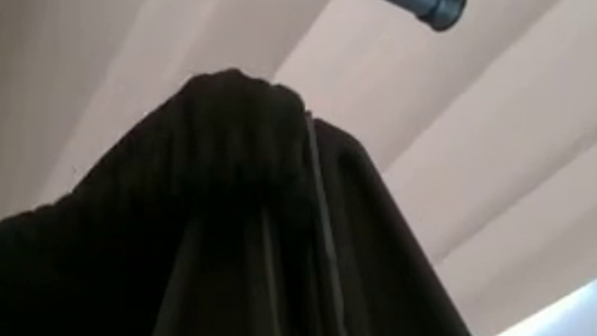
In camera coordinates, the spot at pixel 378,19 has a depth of 66.0 cm.
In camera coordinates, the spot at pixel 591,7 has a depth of 66.3 cm.
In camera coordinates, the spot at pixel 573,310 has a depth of 105.2 cm.
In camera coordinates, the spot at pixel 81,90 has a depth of 72.1 cm.
